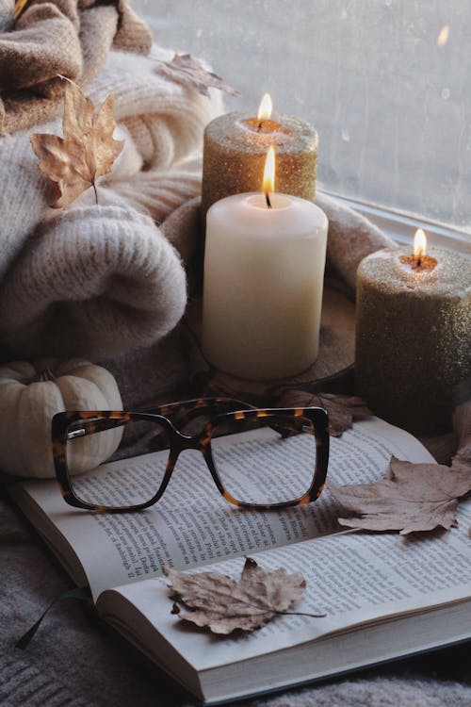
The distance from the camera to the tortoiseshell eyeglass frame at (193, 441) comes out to 0.735 m.
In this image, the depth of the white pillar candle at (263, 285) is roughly 0.808 m.
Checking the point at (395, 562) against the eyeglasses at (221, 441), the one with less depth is the point at (395, 562).
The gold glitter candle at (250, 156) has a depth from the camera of 0.831 m.
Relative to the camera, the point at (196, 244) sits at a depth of 0.882 m.
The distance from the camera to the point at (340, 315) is 0.891 m.
